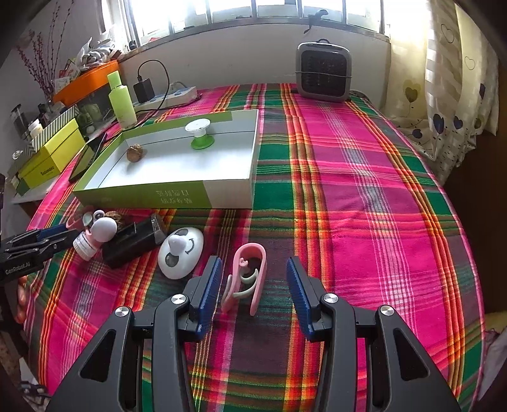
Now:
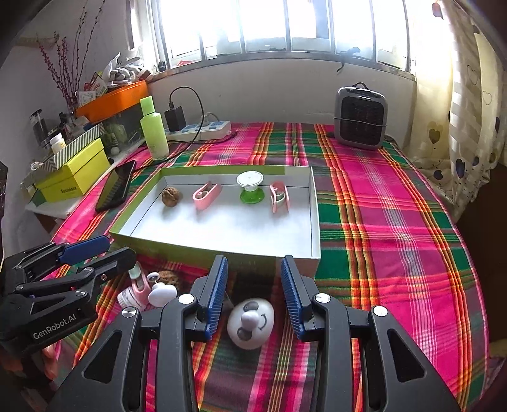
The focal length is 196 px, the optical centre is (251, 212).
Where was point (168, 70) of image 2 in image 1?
[139, 47]
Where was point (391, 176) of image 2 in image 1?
[355, 122]
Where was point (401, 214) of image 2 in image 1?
[363, 153]
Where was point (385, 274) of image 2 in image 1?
[338, 207]
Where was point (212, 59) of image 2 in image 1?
[179, 32]
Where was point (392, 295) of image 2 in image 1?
[347, 229]
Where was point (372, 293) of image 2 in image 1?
[321, 226]
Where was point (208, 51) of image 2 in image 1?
[176, 26]
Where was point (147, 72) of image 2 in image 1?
[118, 52]
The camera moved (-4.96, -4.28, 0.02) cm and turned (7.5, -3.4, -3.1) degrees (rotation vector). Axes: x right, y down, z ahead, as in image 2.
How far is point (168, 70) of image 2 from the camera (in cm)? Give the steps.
Same point in image 1: (139, 47)
Lens distortion: too large to triangulate
Depth by eye: about 50.9 cm
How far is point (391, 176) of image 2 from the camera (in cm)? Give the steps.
Same point in image 1: (355, 122)
Lens distortion: too large to triangulate
Depth by eye: about 28.5 cm
